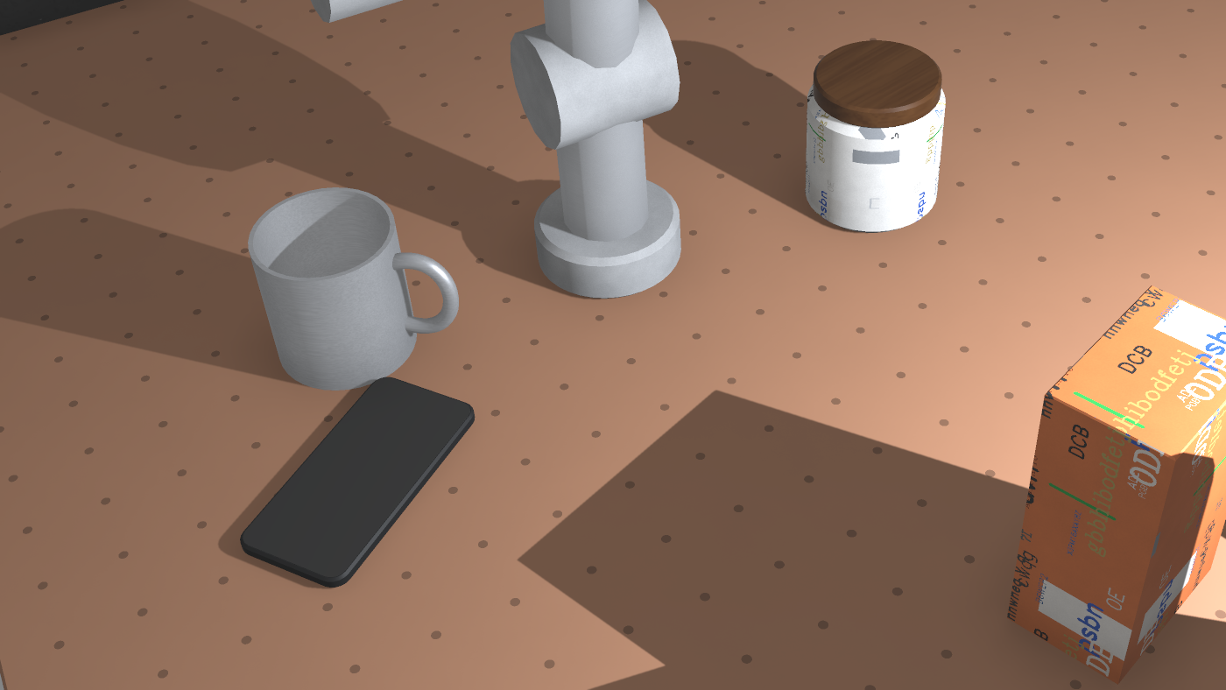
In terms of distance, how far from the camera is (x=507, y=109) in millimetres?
1220

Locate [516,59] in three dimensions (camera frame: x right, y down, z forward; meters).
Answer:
(-0.059, -0.175, 0.988)

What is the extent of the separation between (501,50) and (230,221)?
10.69 inches

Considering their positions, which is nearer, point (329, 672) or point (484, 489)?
point (329, 672)

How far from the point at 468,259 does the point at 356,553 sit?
0.264m

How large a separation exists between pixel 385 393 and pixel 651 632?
243mm

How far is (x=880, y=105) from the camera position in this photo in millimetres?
1020

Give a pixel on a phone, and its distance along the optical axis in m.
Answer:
(357,482), 0.940 m

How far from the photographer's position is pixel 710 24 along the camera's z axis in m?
1.288

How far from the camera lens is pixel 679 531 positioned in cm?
90.8

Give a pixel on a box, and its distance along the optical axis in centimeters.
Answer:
[1126,485], 73.1 centimeters

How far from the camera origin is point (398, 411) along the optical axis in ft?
3.216

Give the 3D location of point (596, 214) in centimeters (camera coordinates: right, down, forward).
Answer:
(-1.0, -8.3, 103.0)

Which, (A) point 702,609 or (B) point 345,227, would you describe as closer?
(A) point 702,609

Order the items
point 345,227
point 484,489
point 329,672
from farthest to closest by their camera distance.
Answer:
1. point 345,227
2. point 484,489
3. point 329,672

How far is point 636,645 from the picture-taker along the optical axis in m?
0.853

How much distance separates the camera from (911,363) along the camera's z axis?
3.260ft

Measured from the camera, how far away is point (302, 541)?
2.985 feet

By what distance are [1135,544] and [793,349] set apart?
11.99 inches
